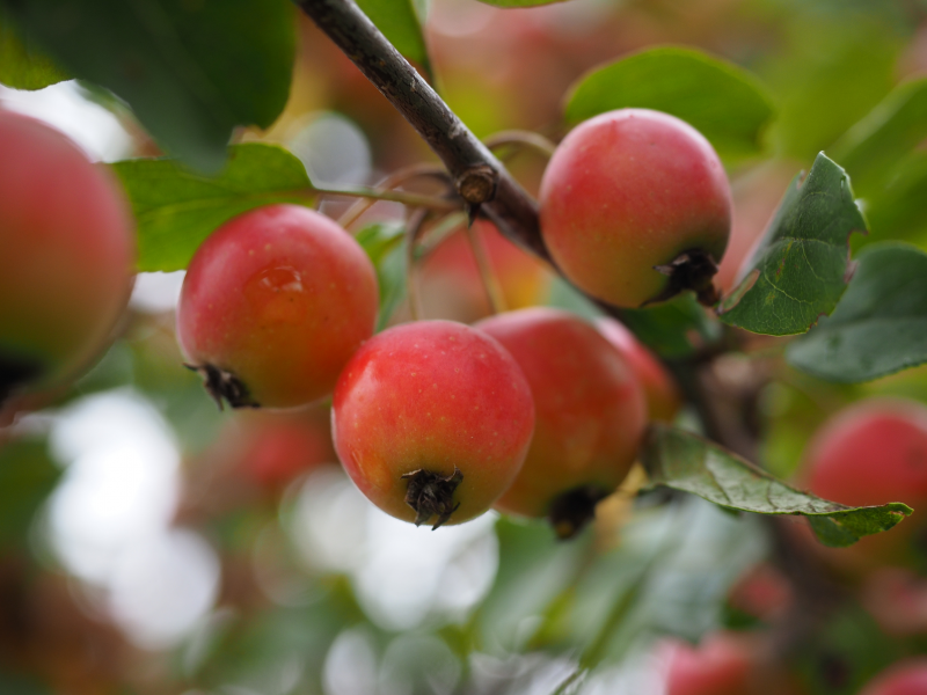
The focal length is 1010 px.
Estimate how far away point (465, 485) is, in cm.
10.4
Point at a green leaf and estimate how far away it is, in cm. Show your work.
Pixel: (756, 488)
Endpoints: (642, 451), (888, 529)
Apparent size = √((888 - 642)² + (529 - 451)²) = 258 px
Actual size ≈ 2.8 cm
Depth = focal length × actual size / apparent size = 1010 × 2.8 / 258 = 11.0 cm
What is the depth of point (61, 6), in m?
0.084
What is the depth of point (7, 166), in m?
0.081
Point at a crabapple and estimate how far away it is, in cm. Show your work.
Pixel: (569, 416)
Endpoints: (557, 309), (581, 527)
Apparent size = √((581 - 557)² + (527 - 309)²) = 219 px
Actual size ≈ 2.7 cm
Depth = focal length × actual size / apparent size = 1010 × 2.7 / 219 = 12.5 cm
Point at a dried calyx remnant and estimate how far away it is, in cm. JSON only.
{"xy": [224, 387], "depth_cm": 11.0}
